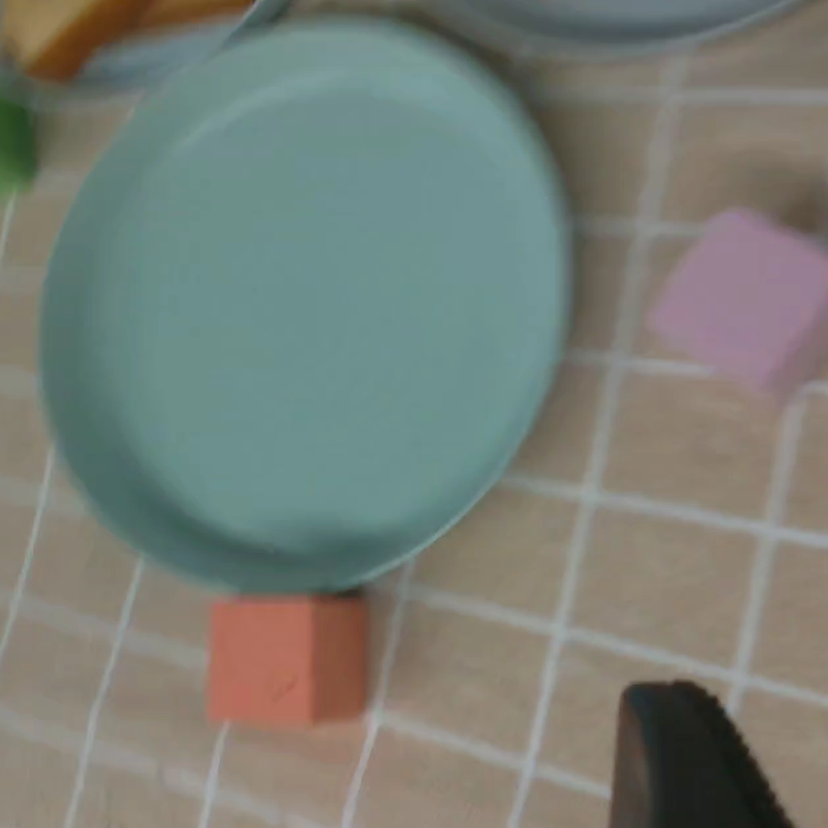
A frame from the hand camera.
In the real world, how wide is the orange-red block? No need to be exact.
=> The orange-red block: about 5 cm.
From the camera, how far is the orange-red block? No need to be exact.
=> Around 33 cm.
